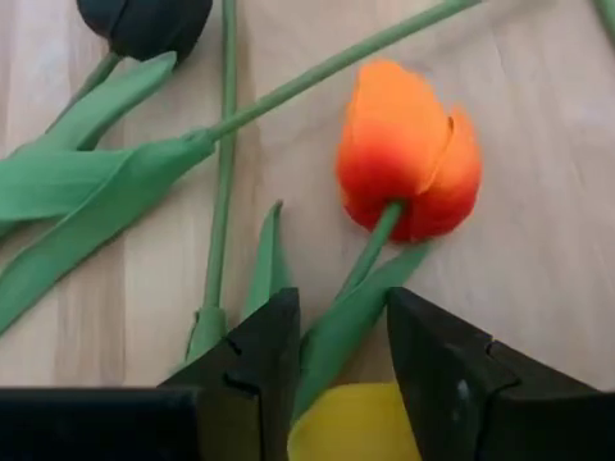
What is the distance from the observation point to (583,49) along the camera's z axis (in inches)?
5.17

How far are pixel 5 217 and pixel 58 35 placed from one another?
3.35 inches

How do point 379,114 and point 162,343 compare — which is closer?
point 379,114

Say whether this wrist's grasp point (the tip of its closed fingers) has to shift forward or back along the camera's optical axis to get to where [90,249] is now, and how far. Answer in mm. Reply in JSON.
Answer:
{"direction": "forward", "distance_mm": 21}

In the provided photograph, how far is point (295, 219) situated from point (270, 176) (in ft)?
0.055

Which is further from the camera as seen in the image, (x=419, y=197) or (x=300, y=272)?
(x=300, y=272)

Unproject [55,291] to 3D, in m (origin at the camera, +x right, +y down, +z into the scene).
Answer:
(-0.081, 0.020, 0.130)

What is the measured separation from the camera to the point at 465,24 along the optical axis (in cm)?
13.8

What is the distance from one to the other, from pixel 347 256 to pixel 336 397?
0.039m

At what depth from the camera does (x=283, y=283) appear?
0.120m

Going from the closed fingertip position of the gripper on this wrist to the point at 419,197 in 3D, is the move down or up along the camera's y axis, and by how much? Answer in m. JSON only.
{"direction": "up", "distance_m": 0.027}

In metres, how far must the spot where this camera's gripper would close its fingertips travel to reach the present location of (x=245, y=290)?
0.031

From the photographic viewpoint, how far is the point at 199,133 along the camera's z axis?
12.6cm

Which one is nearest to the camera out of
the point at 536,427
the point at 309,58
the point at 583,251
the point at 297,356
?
the point at 536,427

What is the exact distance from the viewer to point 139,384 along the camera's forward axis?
120mm

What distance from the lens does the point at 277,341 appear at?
7.3cm

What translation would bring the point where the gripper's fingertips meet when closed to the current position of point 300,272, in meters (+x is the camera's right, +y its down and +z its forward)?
(-0.011, -0.007, 0.014)

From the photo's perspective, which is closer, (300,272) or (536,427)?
(536,427)

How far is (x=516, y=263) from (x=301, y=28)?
10.4cm

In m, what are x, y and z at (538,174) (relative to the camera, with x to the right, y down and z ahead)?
(0.068, -0.016, 0.123)

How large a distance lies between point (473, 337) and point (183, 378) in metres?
0.049

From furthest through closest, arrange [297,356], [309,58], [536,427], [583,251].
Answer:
[309,58], [583,251], [297,356], [536,427]

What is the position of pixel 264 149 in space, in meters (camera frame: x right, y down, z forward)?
(-0.014, -0.026, 0.134)

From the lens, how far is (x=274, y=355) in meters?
0.068

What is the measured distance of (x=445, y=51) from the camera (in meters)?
0.136

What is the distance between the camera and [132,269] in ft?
0.424

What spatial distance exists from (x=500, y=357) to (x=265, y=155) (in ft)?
0.304
